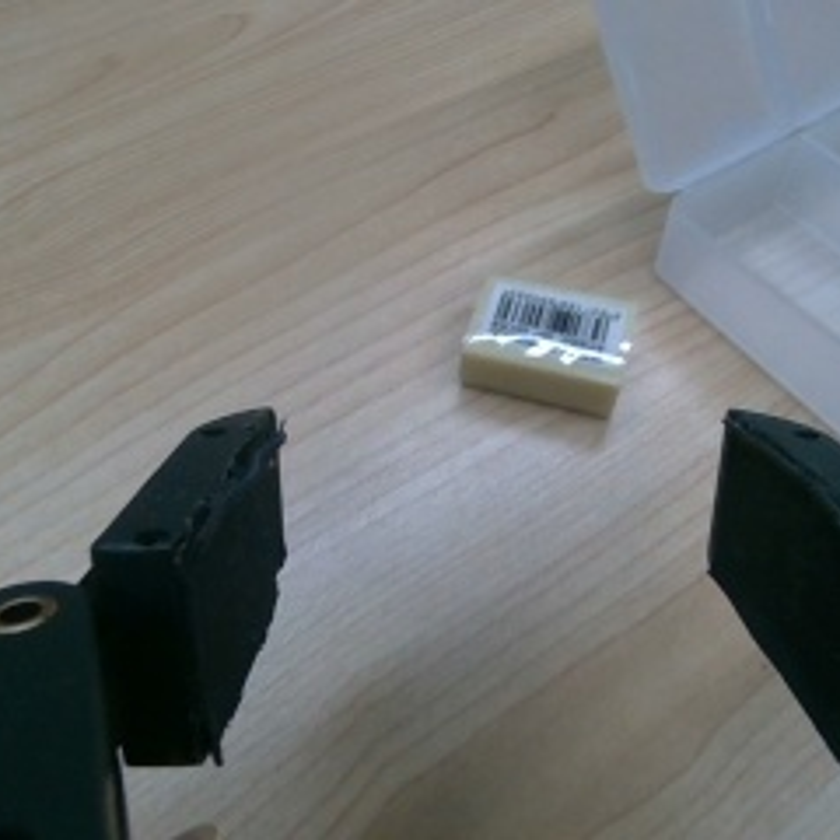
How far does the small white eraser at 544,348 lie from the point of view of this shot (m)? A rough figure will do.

0.15 meters.

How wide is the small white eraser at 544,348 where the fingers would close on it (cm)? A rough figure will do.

3 centimeters.

